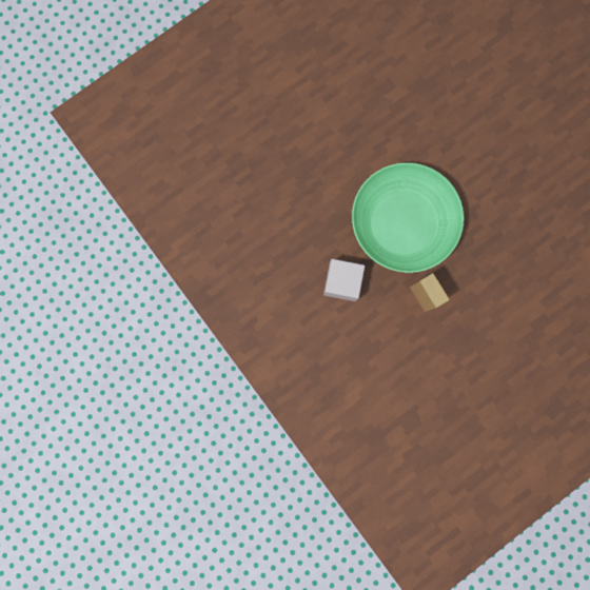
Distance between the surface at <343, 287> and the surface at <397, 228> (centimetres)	13.7 centimeters
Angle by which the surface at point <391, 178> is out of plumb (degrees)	41 degrees
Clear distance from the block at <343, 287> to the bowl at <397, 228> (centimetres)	1.5 centimeters
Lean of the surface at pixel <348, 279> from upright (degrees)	90 degrees
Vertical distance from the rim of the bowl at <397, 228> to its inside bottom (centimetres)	3.9 centimeters
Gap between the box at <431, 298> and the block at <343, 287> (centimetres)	7.8 centimeters
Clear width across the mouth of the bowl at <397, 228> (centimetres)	16.1 centimeters
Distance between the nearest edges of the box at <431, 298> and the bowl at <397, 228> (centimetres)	1.0 centimeters
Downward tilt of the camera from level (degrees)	84 degrees
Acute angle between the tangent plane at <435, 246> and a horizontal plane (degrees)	43 degrees
